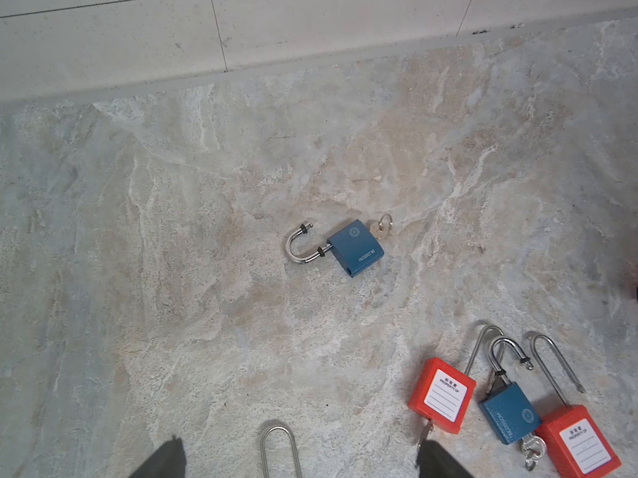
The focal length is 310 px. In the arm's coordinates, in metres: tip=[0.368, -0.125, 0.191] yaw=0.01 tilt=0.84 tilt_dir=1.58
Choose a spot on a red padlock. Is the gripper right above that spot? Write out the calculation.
Red padlock: pixel (583, 457)
Going straight down, the gripper lands at: (295, 425)
Error right in the picture ≈ 0.230 m
Error up in the picture ≈ -0.021 m
Picture right, in the arm's axes = (cos(yaw), sin(yaw)) = (cos(0.01), sin(0.01)) = (1.000, 0.010)
Picture up, in the arm's axes = (-sin(yaw), cos(yaw)) = (-0.010, 1.000)
Move = error right × picture right + error up × picture up = 0.230 × (1.000, 0.010) + (-0.021) × (-0.010, 1.000) = (0.230, -0.019) m
Target = tip + move = (0.368, -0.125) + (0.230, -0.019) = (0.598, -0.144) m
Distance to move = √(0.230² + (-0.019)²) = 0.231 m
Lined up (within 0.02 m)? 0.231 ≥ 0.02, so no
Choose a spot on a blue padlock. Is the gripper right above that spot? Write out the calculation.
Blue padlock: pixel (355, 248)
Going straight down, the gripper lands at: (295, 425)
Error right in the picture ≈ 0.059 m
Error up in the picture ≈ 0.149 m
Picture right, in the arm's axes = (cos(yaw), sin(yaw)) = (cos(0.01), sin(0.01)) = (1.000, 0.010)
Picture up, in the arm's axes = (-sin(yaw), cos(yaw)) = (-0.010, 1.000)
Move = error right × picture right + error up × picture up = 0.059 × (1.000, 0.010) + 0.149 × (-0.010, 1.000) = (0.058, 0.150) m
Target = tip + move = (0.368, -0.125) + (0.058, 0.150) = (0.426, 0.025) m
Distance to move = √(0.058² + 0.150²) = 0.161 m
Lined up (within 0.02 m)? 0.161 ≥ 0.02, so no
